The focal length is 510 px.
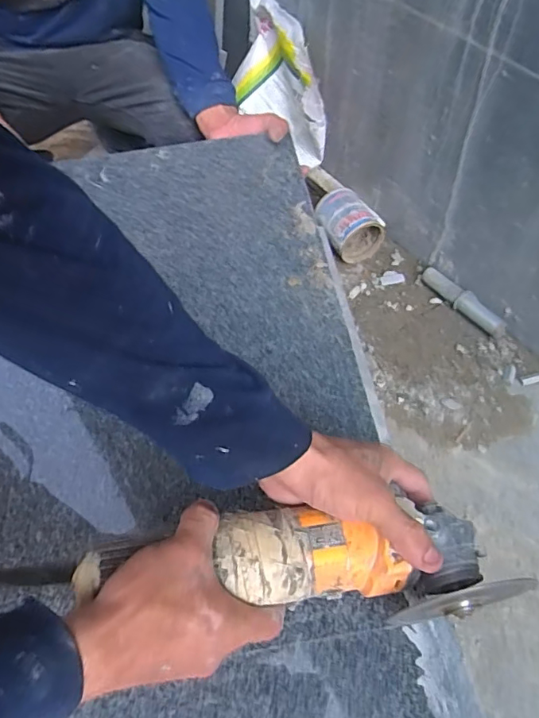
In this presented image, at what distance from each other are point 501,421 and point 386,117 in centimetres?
57.4

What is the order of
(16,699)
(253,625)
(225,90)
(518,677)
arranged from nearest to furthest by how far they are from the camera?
(16,699)
(253,625)
(518,677)
(225,90)

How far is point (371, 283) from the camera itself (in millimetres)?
1037

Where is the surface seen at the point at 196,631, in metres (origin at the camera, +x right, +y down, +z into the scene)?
(-0.040, 0.151, 0.283)

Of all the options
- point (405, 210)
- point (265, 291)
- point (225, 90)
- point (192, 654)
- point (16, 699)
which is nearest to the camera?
point (16, 699)

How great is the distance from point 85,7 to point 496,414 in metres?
0.95

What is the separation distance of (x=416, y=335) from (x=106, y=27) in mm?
780

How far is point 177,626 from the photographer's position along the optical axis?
0.911 feet

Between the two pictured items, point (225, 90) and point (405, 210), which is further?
point (405, 210)

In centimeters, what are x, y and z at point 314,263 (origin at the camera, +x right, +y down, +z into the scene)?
(5.3, -11.3, 60.4)

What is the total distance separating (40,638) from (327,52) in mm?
1067

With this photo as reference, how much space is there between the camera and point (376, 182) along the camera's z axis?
104.6 cm

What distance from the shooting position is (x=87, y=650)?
0.25 metres

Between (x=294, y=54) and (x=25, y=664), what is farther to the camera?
(x=294, y=54)

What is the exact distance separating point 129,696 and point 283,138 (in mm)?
670

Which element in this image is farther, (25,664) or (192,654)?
(192,654)

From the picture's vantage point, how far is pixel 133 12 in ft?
2.97

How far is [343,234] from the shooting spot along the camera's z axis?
3.311ft

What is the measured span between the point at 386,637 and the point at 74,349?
321 mm

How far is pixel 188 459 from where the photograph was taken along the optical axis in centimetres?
33.4

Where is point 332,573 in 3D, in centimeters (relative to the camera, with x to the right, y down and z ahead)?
(4.1, 14.0, 33.5)

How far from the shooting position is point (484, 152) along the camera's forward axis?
80.1cm

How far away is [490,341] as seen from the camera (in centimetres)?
93.2
